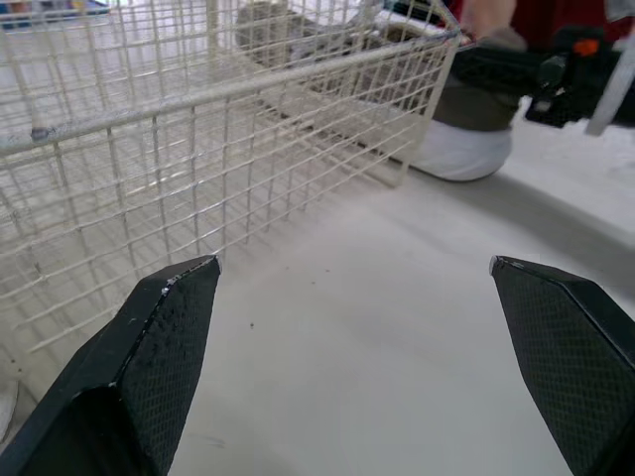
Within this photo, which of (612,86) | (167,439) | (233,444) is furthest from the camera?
(612,86)

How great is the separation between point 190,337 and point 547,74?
246mm

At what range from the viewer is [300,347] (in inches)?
6.28

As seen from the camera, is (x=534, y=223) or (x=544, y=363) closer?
(x=544, y=363)

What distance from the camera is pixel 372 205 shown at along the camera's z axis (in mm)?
242

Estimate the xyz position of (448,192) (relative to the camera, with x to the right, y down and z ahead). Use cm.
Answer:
(8.9, -2.9, 26.6)

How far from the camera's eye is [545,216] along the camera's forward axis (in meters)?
0.264

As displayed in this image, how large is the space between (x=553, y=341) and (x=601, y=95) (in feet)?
0.702

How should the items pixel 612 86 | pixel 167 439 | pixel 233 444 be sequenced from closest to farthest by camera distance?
pixel 167 439 < pixel 233 444 < pixel 612 86

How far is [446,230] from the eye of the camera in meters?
0.236

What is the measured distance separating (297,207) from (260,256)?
4.5 centimetres

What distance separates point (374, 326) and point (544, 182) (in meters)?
0.211

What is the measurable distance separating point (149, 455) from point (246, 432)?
7.5 centimetres

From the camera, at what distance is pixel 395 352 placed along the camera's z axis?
164 millimetres

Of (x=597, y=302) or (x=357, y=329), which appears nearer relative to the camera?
(x=597, y=302)

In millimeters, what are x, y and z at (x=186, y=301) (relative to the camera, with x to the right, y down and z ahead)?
(-27, 14, 78)

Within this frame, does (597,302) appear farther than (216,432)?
No

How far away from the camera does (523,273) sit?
0.274 ft

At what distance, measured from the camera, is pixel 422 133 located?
9.84 inches

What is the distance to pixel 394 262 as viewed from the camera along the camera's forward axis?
20.7 cm

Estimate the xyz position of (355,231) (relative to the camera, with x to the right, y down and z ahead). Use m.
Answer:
(0.021, -0.002, 0.221)

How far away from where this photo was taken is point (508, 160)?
31.4 cm

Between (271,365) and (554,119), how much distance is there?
9.25 inches
